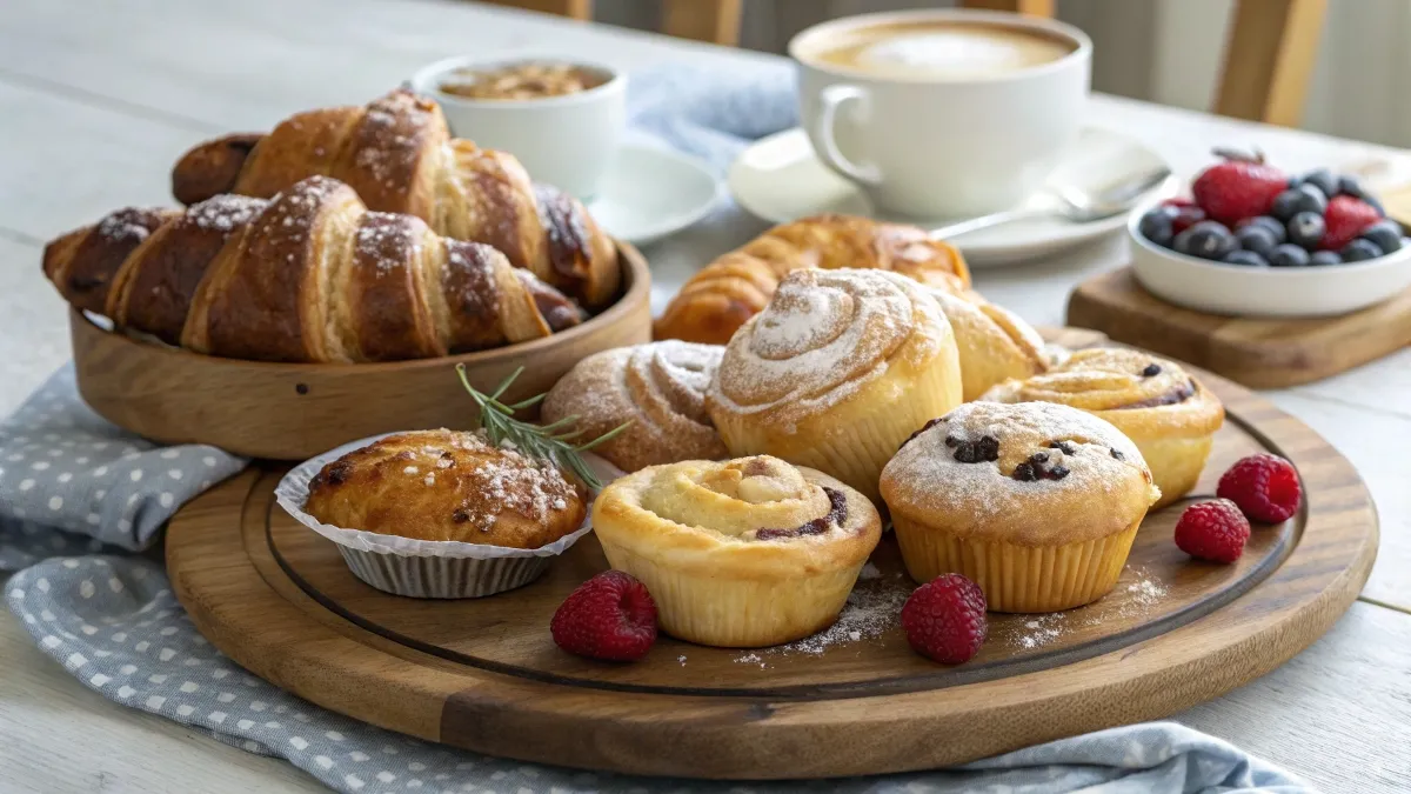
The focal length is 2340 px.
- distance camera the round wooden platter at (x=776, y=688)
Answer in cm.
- About 59.2 cm.
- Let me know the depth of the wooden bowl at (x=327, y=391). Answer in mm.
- I'd say 688 mm.
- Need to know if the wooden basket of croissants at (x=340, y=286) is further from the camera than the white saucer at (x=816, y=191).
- No.
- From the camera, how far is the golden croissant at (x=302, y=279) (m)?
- The camera is 0.687 m from the golden croissant at (x=302, y=279).
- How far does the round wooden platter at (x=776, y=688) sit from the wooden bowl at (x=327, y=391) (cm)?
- Best guess: 17.8 cm.
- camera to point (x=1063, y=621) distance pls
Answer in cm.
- It's about 62.2 cm away.
